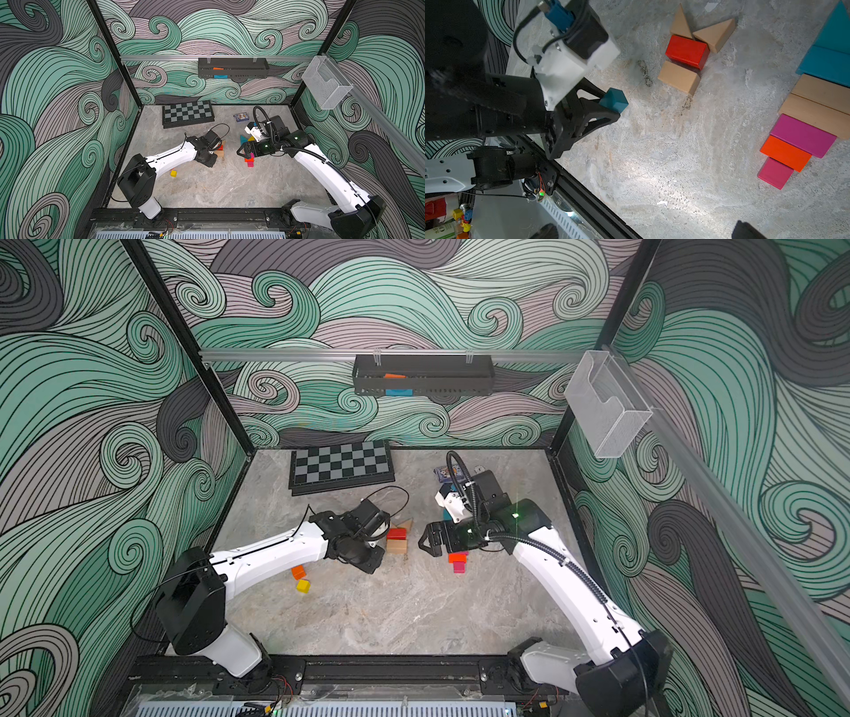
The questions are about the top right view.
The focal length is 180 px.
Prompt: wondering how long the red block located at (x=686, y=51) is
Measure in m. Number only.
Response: 0.064

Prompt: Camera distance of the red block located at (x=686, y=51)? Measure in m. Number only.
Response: 0.278

